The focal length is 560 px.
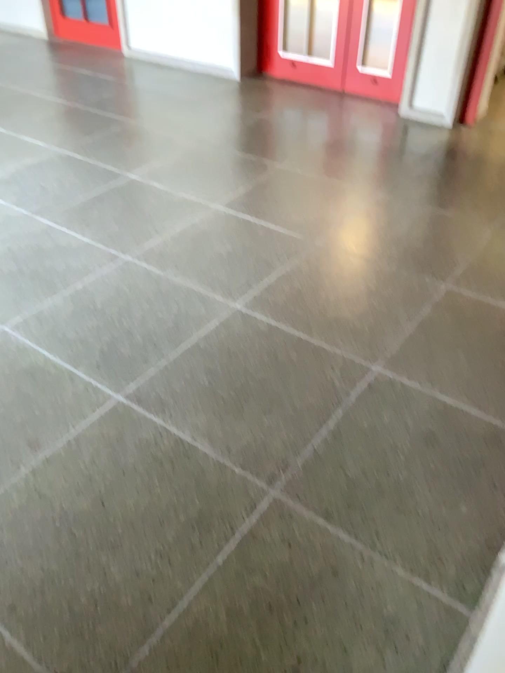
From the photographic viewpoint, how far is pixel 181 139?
399cm

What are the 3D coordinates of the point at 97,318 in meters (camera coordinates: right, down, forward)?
(-0.65, -0.05, 2.37)

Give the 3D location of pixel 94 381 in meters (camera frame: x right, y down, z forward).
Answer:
(-0.58, 0.19, 2.08)

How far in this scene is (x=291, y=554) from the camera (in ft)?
5.03

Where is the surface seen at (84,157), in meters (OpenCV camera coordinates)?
(-1.13, -1.16, 3.80)

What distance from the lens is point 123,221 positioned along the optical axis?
307 cm

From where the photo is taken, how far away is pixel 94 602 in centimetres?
144

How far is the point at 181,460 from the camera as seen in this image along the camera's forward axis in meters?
1.79

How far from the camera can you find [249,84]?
192 inches

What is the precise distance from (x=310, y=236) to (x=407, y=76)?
219 centimetres

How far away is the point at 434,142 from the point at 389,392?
9.07ft

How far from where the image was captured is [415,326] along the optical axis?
2.36m

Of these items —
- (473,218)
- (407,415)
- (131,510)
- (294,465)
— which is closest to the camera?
(131,510)

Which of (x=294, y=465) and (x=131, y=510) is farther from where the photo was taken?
(x=294, y=465)

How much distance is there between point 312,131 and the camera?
164 inches

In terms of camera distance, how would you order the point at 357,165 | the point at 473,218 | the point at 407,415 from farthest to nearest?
the point at 357,165
the point at 473,218
the point at 407,415

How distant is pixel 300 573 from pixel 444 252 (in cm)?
190

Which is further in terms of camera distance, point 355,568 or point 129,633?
point 355,568

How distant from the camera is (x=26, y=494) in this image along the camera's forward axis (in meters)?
1.69

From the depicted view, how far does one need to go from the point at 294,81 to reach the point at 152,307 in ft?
10.9

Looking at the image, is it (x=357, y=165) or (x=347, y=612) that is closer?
(x=347, y=612)

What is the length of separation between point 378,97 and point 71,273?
3.28 meters

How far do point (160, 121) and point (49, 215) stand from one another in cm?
154
